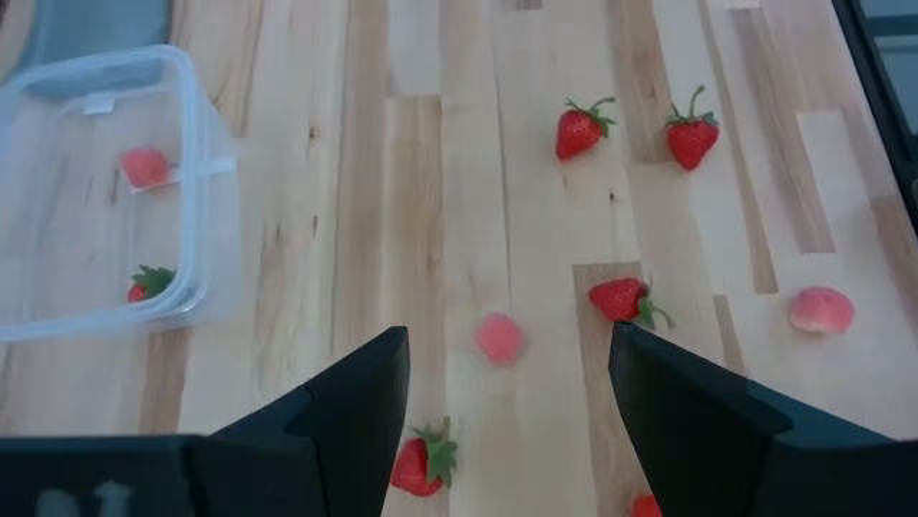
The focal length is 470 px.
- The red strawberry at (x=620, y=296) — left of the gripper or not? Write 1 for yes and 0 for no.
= 0
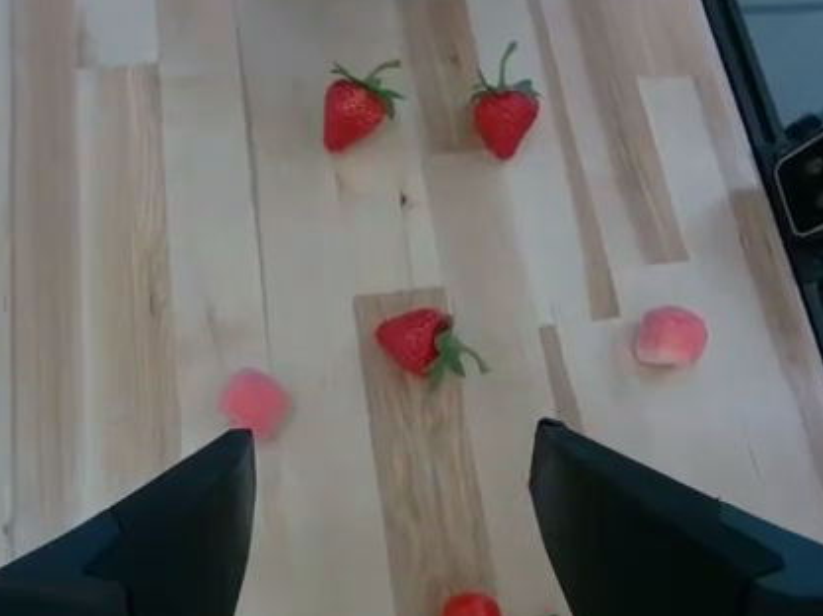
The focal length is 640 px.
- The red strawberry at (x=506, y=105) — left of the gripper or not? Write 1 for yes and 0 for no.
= 0
